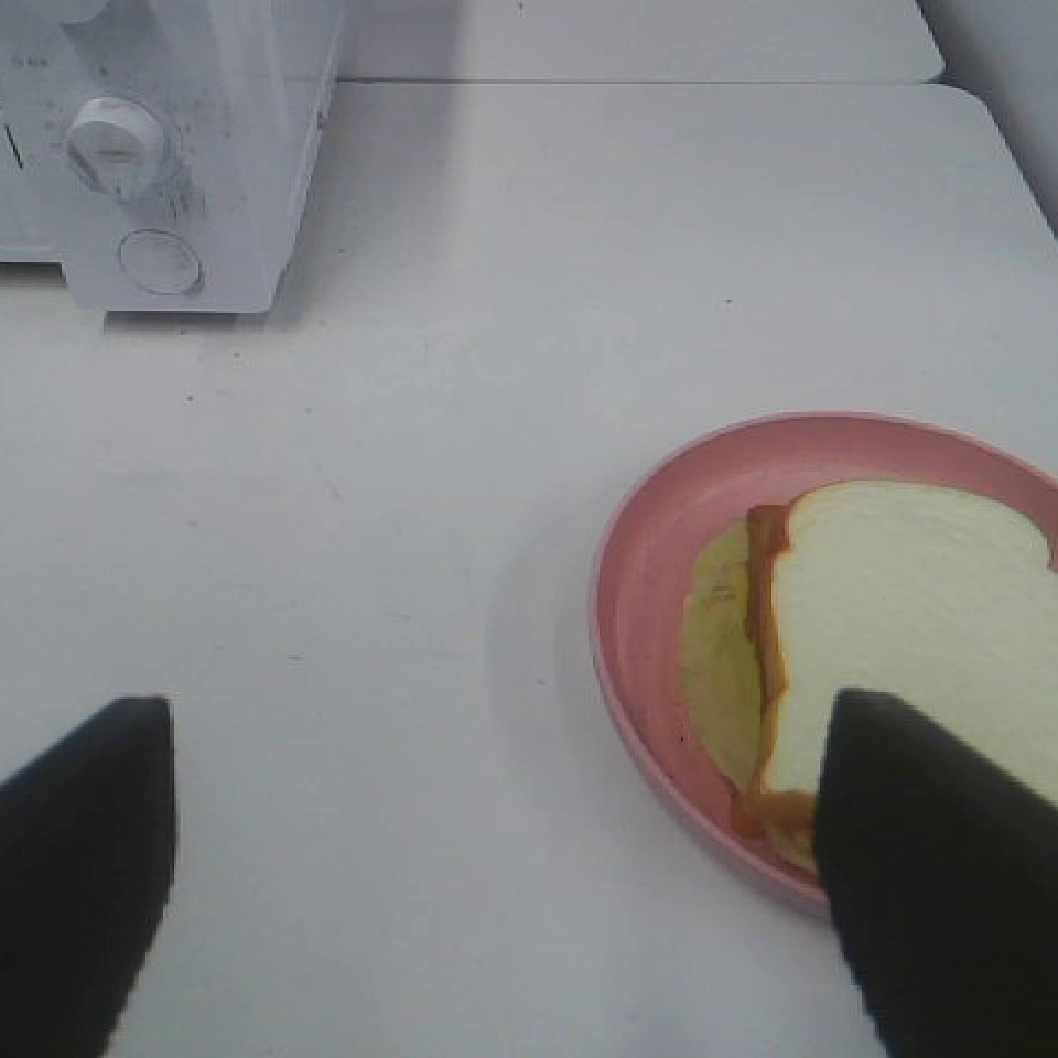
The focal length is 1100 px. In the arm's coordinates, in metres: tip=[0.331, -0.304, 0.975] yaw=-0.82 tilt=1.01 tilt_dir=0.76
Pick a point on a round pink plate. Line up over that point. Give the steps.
Round pink plate: pixel (642, 554)
Spot straight below the gripper: below the picture
Error right in the picture ≈ 0.061 m
Error up in the picture ≈ 0.186 m
Picture right, in the arm's axes = (cos(yaw), sin(yaw)) = (cos(-0.82), sin(-0.82)) = (0.682, -0.731)
Picture up, in the arm's axes = (-sin(yaw), cos(yaw)) = (0.731, 0.682)
Move = error right × picture right + error up × picture up = 0.061 × (0.682, -0.731) + 0.186 × (0.731, 0.682) = (0.178, 0.082) m
Target = tip + move = (0.331, -0.304) + (0.178, 0.082) = (0.509, -0.222) m
Length of the move = √(0.178² + 0.082²) = 0.196 m
Lined up already (within 0.02 m)? 0.196 ≥ 0.02, so no
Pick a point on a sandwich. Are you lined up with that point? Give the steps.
Sandwich: pixel (904, 629)
Spot straight below the gripper: below the picture
Error right in the picture ≈ 0.137 m
Error up in the picture ≈ 0.131 m
Picture right, in the arm's axes = (cos(yaw), sin(yaw)) = (cos(-0.82), sin(-0.82)) = (0.682, -0.731)
Picture up, in the arm's axes = (-sin(yaw), cos(yaw)) = (0.731, 0.682)
Move = error right × picture right + error up × picture up = 0.137 × (0.682, -0.731) + 0.131 × (0.731, 0.682) = (0.189, -0.011) m
Target = tip + move = (0.331, -0.304) + (0.189, -0.011) = (0.520, -0.315) m
Length of the move = √(0.189² + (-0.011)²) = 0.189 m
Lined up (within 0.02 m)? 0.189 ≥ 0.02, so no
